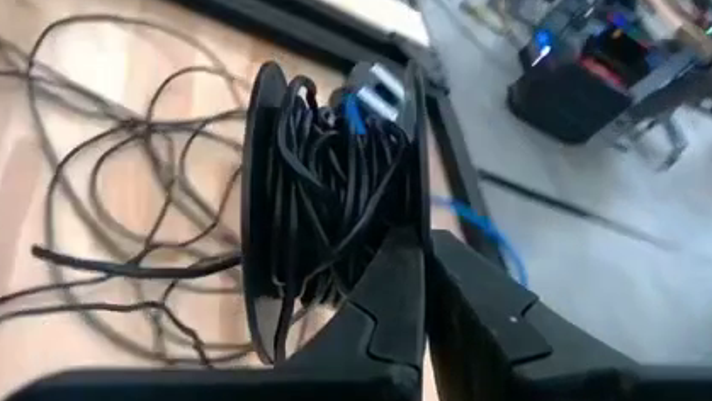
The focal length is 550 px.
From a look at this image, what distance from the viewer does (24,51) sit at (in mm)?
309

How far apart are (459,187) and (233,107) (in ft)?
0.658

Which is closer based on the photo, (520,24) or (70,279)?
(70,279)

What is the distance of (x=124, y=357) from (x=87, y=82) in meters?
0.167

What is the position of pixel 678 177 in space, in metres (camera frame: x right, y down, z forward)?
(2.154, -0.154, 3.583)

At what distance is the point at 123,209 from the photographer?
290 millimetres

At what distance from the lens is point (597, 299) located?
211.3 cm

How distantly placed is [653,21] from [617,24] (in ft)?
0.797

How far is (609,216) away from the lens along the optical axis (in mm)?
2618

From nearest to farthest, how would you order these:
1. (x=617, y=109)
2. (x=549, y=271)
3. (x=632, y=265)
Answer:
(x=549, y=271)
(x=632, y=265)
(x=617, y=109)

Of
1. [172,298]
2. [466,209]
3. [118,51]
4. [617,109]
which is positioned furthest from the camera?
[617,109]

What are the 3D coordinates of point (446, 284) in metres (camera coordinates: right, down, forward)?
(0.014, 0.012, 0.083)

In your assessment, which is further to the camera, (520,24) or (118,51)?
(520,24)

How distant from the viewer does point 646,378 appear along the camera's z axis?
36 mm

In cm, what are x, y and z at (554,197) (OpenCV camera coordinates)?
(87.9, -1.4, 240.3)

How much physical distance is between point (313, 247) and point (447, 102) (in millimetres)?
429

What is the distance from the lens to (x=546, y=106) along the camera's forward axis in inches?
104.75

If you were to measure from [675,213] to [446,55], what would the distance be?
1.711m

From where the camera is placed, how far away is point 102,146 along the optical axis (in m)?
0.304

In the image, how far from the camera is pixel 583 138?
2817 millimetres

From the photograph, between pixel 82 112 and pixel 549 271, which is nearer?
pixel 82 112

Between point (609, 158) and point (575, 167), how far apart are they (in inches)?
18.22

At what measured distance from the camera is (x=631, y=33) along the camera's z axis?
2812 millimetres
